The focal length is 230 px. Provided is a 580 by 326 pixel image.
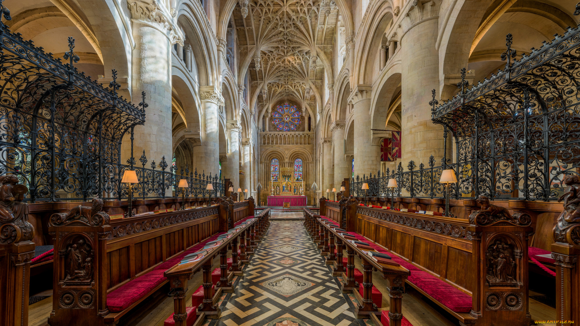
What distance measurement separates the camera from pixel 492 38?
8.71 m

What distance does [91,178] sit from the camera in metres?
4.27

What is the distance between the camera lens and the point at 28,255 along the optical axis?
5.21 feet

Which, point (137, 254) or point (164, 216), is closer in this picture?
point (137, 254)

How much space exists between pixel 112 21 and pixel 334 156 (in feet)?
47.7

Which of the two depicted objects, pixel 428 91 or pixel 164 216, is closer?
pixel 164 216

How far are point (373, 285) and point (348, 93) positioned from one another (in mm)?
14202

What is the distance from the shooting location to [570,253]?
1515mm

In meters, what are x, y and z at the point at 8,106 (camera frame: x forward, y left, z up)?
(3.00, 3.61, 0.72)

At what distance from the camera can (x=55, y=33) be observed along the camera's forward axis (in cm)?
838

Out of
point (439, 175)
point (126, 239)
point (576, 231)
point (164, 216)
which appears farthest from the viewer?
point (439, 175)

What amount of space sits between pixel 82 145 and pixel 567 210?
640cm

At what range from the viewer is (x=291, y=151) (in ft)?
93.7

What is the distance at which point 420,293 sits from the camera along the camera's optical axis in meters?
3.45

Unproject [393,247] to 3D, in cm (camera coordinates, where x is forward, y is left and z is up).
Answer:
(430, -191, -156)

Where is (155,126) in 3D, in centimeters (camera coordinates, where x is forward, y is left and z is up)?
(661, 380, 102)

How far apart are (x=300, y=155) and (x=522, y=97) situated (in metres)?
25.4

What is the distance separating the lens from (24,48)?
2.79 metres

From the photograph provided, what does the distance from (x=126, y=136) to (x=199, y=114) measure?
5345 millimetres

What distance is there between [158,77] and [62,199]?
4.42 meters

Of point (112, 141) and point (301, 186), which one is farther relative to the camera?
point (301, 186)

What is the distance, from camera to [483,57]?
31.1 ft

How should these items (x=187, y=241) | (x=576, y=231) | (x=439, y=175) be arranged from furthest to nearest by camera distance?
(x=439, y=175)
(x=187, y=241)
(x=576, y=231)
